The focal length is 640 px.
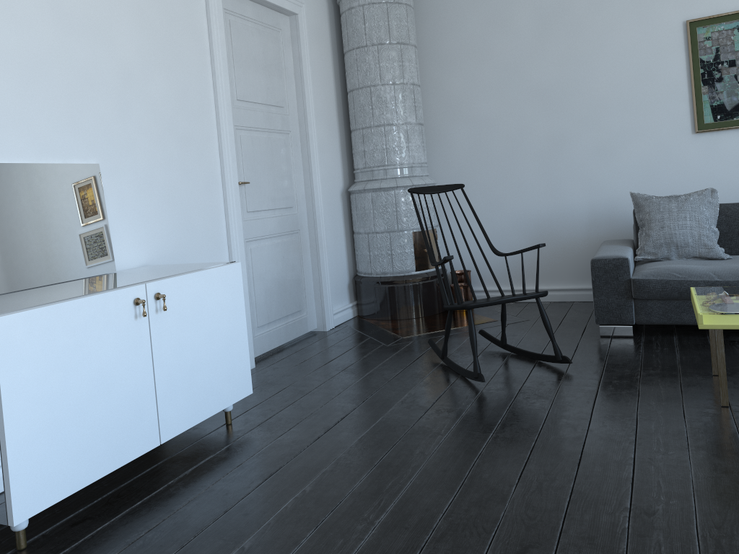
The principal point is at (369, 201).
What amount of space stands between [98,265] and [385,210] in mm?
2469

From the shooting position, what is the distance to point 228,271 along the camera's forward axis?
9.32ft

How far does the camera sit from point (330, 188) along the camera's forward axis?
16.4 feet

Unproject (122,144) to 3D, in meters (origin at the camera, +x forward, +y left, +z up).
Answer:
(3.07, 1.19, 0.27)

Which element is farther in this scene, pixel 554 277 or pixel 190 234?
pixel 554 277

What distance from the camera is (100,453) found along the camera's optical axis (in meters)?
2.14

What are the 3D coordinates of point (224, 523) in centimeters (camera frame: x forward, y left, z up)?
(200, 46, -101)

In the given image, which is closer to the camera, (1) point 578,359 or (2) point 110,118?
(2) point 110,118

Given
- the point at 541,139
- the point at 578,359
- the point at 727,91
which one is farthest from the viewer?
the point at 541,139

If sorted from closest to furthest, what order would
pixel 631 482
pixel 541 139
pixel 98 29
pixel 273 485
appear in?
1. pixel 631 482
2. pixel 273 485
3. pixel 98 29
4. pixel 541 139

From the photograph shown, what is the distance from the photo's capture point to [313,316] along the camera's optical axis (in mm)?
4703

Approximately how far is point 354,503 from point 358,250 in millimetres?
3109

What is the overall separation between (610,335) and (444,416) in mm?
1555

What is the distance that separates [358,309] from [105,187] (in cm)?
266

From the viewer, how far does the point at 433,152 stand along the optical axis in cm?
542

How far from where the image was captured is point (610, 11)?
189 inches

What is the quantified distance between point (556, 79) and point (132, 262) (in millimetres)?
3465

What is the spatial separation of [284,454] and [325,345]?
1768 mm

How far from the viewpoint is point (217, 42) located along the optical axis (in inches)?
148

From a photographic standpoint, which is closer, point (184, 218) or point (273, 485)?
point (273, 485)

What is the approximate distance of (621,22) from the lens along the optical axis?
4.76 m

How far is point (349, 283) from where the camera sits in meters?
5.16

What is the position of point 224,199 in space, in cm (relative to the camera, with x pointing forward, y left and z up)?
(375, 85, 1)
